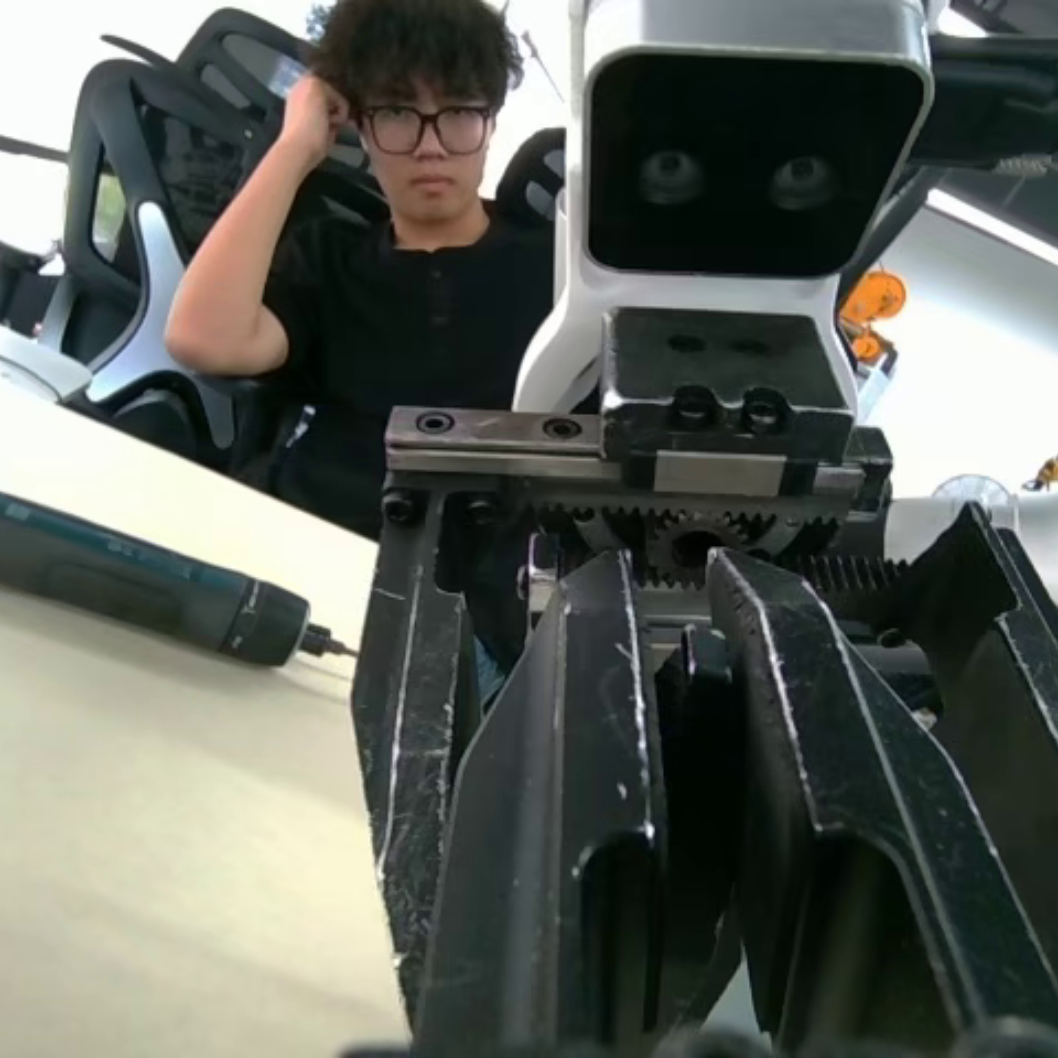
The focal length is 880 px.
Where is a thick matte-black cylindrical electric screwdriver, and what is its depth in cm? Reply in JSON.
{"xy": [98, 569], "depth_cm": 39.2}
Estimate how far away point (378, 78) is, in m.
0.960
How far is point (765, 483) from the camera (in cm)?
12.8
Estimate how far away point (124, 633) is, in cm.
39.7
